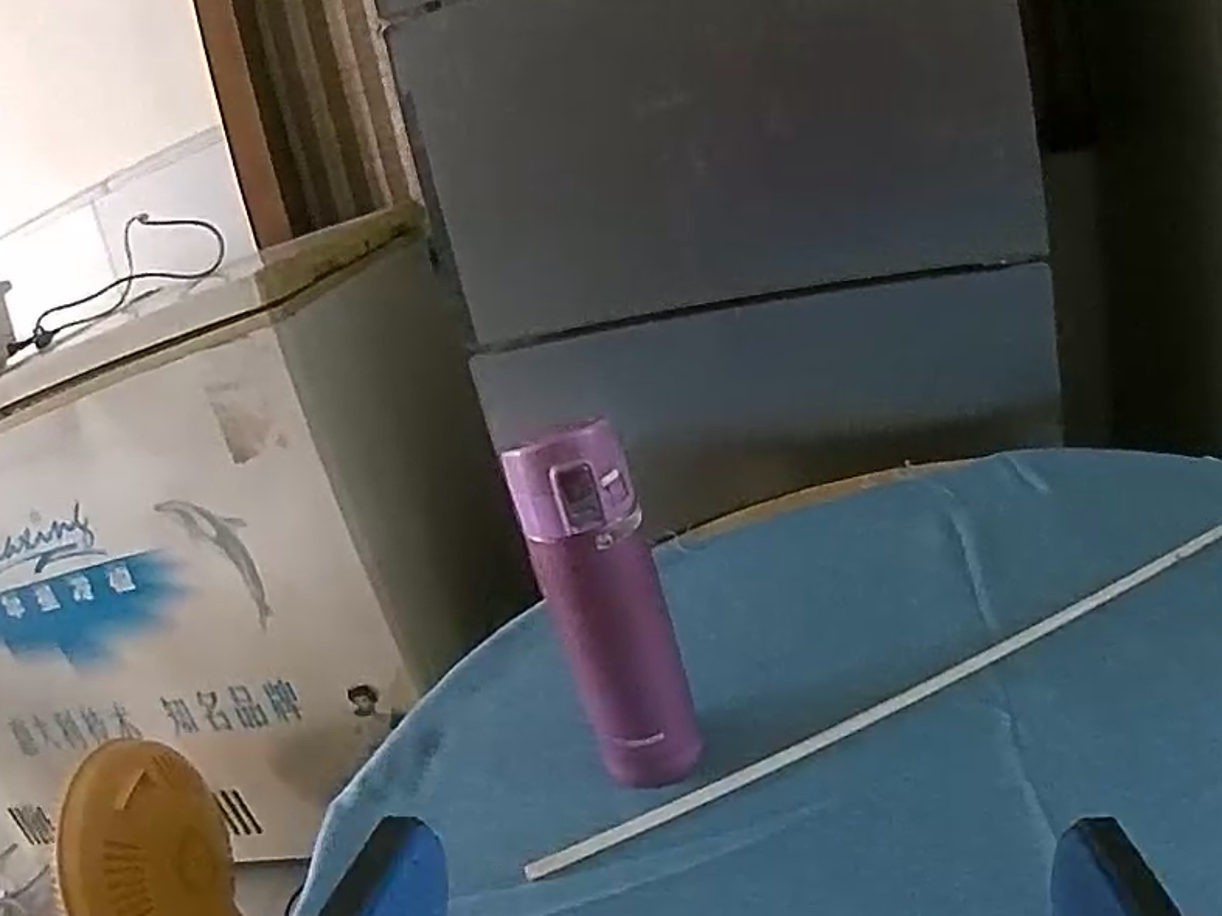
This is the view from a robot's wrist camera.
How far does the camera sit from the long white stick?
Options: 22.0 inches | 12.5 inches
22.0 inches
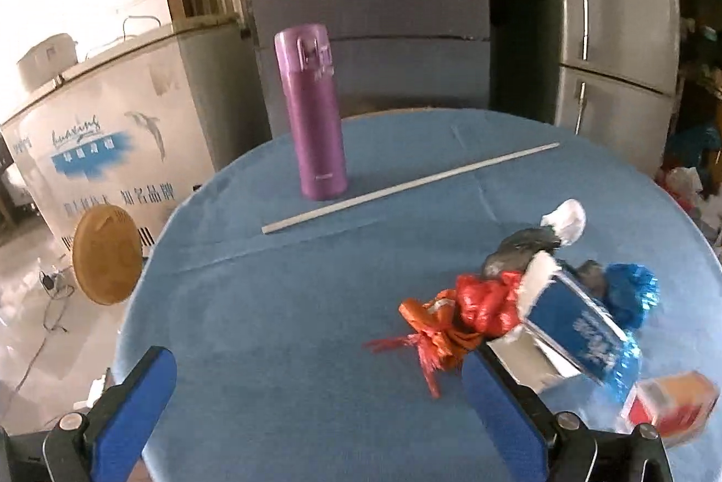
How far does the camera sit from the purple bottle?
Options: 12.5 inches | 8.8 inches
12.5 inches
